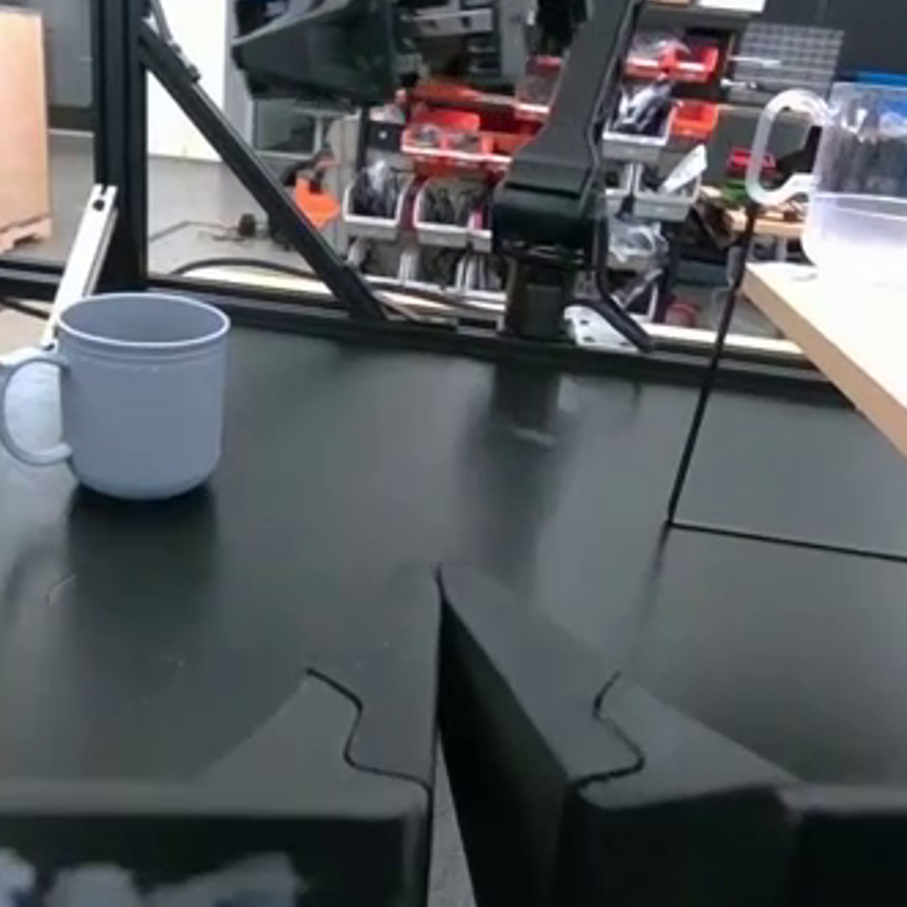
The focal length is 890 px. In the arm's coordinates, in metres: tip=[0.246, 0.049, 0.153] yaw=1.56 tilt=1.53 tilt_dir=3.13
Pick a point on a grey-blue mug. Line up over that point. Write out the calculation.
Grey-blue mug: at (138, 393)
Spot straight below the gripper: below the image
Error right in the image ≈ -0.104 m
Error up in the image ≈ 0.311 m
Image right, in the arm's axes = (cos(yaw), sin(yaw)) = (cos(1.56), sin(1.56)) = (0.011, 1.000)
Image up, in the arm's axes = (-sin(yaw), cos(yaw)) = (-1.000, 0.011)
Move = error right × image right + error up × image up = -0.104 × (0.011, 1.000) + 0.311 × (-1.000, 0.011) = (-0.312, -0.101) m
New position = tip + move = (0.246, 0.049) + (-0.312, -0.101) = (-0.066, -0.052) m
Length of the move = √((-0.312)² + (-0.101)²) = 0.328 m
Lined up before the move (within 0.02 m)? 0.328 ≥ 0.02, so no
